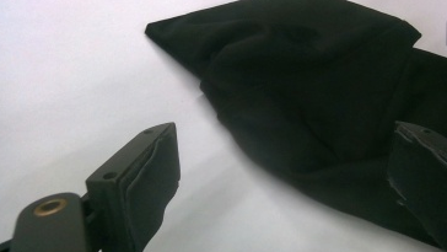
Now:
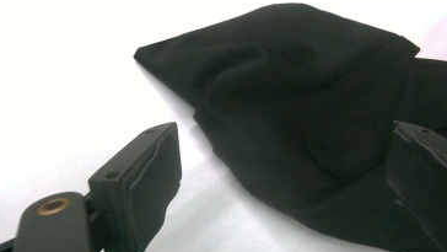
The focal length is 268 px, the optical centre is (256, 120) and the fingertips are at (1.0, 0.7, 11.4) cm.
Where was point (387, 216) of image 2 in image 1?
[382, 194]
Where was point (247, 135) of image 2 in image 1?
[250, 104]
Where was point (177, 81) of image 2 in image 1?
[184, 54]
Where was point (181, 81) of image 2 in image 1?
[188, 54]
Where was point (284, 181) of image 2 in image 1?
[284, 148]
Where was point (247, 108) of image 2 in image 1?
[250, 80]
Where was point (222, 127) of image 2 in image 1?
[226, 96]
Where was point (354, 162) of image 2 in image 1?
[351, 135]
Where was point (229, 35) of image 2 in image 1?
[236, 13]
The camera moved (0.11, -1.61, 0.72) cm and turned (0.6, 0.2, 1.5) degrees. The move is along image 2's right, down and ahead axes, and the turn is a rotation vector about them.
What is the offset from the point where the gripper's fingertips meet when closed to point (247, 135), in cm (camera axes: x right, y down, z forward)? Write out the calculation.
In image 1: (250, 104)
Lens distortion: small
Corrected for the turn = (250, 104) rotated by (-0.6, -0.2, -1.5) degrees = (249, 107)
Parallax in y = 107 - 135 = -28 px
Pixels from centre = 107 - 120 = -13 px
Depth = (focal length * move down - pixels from centre * move ahead) / parallax = (268 * (-1.61) - (-13) * 0.72) / (-28) = (-431.48 - (-9.36)) / (-28) = -422.12 / (-28) = 15.1 cm
Right of the camera = (x - centre x) * depth / focal length = (247 - 256) * 15.1 / 268 = -0.5 cm
Down from the camera = (y - centre y) * depth / focal length = (135 - 120) * 15.1 / 268 = 0.8 cm
Offset = (right, down, depth) - fingertips = (-0.5, 0.8, 15.1) - (1.0, 0.7, 11.4) = (-1.5, 0.1, 3.7) cm
Would closing now pinch that exact spot? no
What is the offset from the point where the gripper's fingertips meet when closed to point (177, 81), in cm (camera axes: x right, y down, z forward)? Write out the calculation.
In image 1: (184, 54)
Lens distortion: small
Corrected for the turn = (184, 54) rotated by (-0.6, -0.2, -1.5) degrees = (182, 59)
Parallax in y = 59 - 81 = -22 px
Pixels from centre = 59 - 120 = -61 px
Depth = (focal length * move down - pixels from centre * move ahead) / parallax = (268 * (-1.61) - (-61) * 0.72) / (-22) = (-431.48 - (-43.92)) / (-22) = -387.56 / (-22) = 17.6 cm
Right of the camera = (x - centre x) * depth / focal length = (177 - 256) * 17.6 / 268 = -5.2 cm
Down from the camera = (y - centre y) * depth / focal length = (81 - 120) * 17.6 / 268 = -2.6 cm
Offset = (right, down, depth) - fingertips = (-5.2, -2.6, 17.6) - (1.0, 0.7, 11.4) = (-6.2, -3.3, 6.2) cm
Would closing now pinch that exact spot? no
